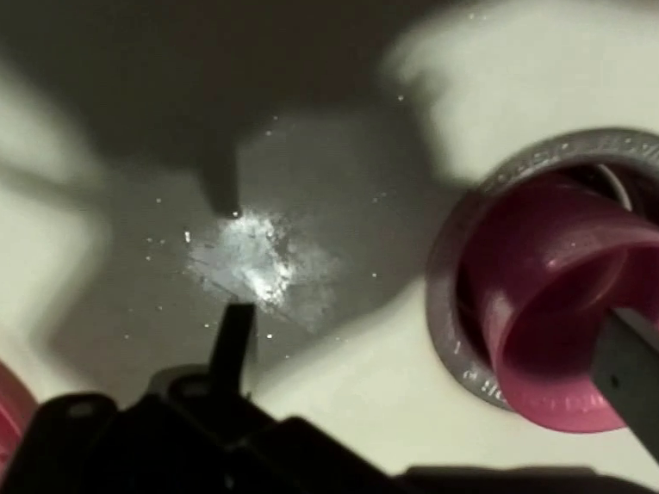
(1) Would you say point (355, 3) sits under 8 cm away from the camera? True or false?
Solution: False.
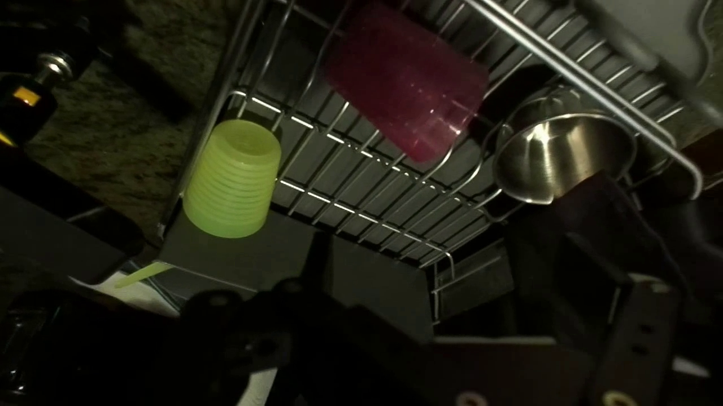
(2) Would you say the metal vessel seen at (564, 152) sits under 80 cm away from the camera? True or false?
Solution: True.
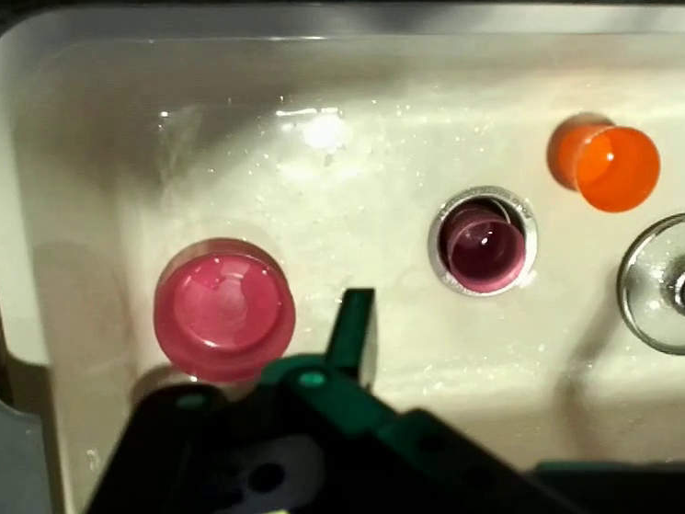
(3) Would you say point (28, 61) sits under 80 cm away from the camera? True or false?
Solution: True.
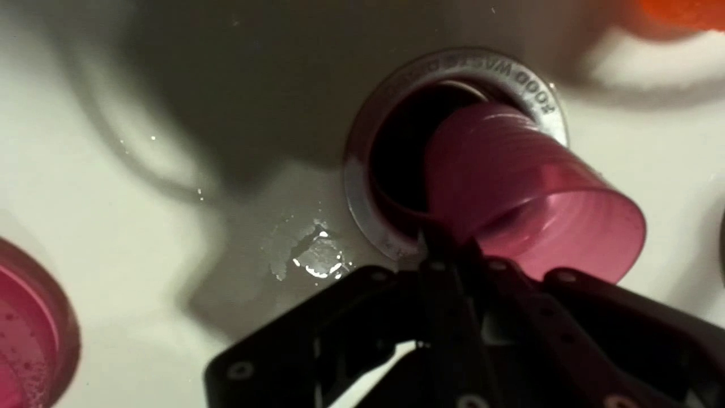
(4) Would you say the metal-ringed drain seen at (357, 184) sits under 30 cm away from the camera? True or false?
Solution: True.
